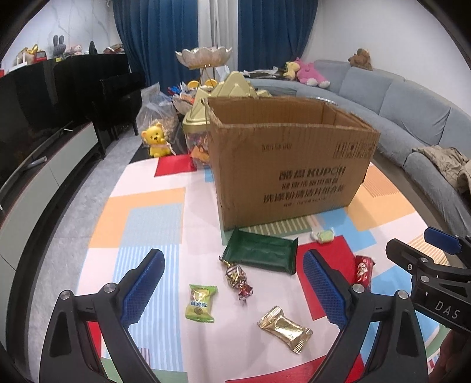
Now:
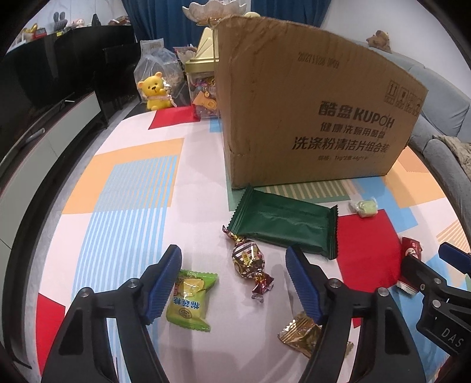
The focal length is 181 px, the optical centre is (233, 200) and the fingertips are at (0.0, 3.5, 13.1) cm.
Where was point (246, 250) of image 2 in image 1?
[233, 270]
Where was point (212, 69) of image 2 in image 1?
[205, 131]
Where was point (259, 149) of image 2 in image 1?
[240, 205]
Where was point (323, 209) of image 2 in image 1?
[287, 241]
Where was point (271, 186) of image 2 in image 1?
[251, 226]
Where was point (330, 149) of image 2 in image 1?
[292, 198]
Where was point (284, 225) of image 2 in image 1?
[259, 253]
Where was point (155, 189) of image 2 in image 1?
[168, 230]
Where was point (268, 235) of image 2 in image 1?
[249, 261]
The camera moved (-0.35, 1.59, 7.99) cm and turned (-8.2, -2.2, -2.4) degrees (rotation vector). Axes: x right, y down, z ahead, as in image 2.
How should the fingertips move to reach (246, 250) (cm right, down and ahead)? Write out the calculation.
In image 1: (233, 270)
Lens distortion: small
Without the rotation = (233, 270) rotated by (8.2, 2.2, 2.4) degrees = (238, 242)
Parallax in x = 238 - 246 = -8 px, too small to triangulate
Estimated depth ≈ 12.3 cm
Right of the camera = (x - centre x) · depth / focal length = (246 - 233) · 12.3 / 181 = 0.9 cm
Down from the camera = (y - centre y) · depth / focal length = (250 - 200) · 12.3 / 181 = 3.4 cm
From the fingertips = (right, down, depth) - fingertips = (0.9, 3.4, 12.3) - (0.0, 3.5, 13.1) = (0.9, -0.1, -0.8) cm
Between the fingers? yes
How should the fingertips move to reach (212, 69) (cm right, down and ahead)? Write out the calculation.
In image 1: (205, 131)
Lens distortion: too large to triangulate
Estimated depth ≈ 21.3 cm
Right of the camera ≈ -3.0 cm
Down from the camera ≈ -18.9 cm
From the fingertips = (right, down, depth) - fingertips = (-3.0, -18.9, 21.3) - (0.0, 3.5, 13.1) = (-3.0, -22.4, 8.2) cm
Between the fingers? no
